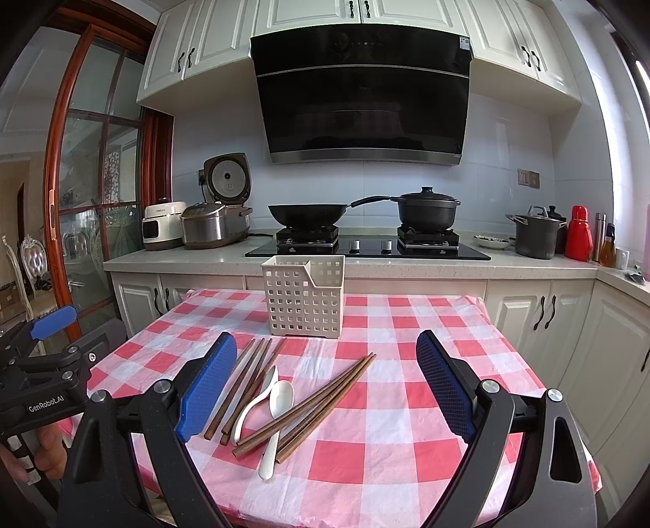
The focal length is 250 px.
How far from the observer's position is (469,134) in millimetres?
1029

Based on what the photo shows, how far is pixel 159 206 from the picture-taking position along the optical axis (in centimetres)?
96.8

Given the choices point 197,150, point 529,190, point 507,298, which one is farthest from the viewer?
point 197,150

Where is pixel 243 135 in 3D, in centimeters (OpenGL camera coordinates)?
(-45.8, 73.2, -118.7)

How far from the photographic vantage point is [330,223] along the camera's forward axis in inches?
36.42

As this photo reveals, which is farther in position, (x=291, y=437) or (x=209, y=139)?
(x=209, y=139)

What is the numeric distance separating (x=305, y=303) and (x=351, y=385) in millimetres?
180

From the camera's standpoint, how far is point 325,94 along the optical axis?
0.865 m

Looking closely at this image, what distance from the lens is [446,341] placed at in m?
0.436

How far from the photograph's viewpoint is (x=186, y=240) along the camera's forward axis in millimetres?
961

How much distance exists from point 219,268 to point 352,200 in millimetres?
748

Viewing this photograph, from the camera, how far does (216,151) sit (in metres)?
1.229

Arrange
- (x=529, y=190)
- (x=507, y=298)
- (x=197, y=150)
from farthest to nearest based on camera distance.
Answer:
(x=197, y=150), (x=529, y=190), (x=507, y=298)

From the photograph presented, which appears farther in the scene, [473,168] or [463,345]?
[473,168]

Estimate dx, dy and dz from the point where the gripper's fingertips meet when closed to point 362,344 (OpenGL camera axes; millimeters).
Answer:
(66, -106, -325)

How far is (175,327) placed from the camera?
50.1 cm

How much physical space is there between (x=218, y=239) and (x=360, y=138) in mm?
753

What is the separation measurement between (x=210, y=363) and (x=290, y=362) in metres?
0.335

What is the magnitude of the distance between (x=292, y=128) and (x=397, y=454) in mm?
1165

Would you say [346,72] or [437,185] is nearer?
[346,72]

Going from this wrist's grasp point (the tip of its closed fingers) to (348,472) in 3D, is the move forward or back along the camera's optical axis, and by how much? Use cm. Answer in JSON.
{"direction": "forward", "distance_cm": 6.9}

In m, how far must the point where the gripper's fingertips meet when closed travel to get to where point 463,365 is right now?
0.070

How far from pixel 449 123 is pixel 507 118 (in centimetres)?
53.2

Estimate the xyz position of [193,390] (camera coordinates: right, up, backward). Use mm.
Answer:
(-48, -44, -73)

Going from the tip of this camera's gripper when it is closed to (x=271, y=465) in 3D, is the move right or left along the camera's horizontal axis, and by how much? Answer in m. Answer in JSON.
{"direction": "left", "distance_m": 0.057}

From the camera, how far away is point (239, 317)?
0.575 m

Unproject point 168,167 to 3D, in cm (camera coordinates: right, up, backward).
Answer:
(-99.5, 63.5, -126.0)
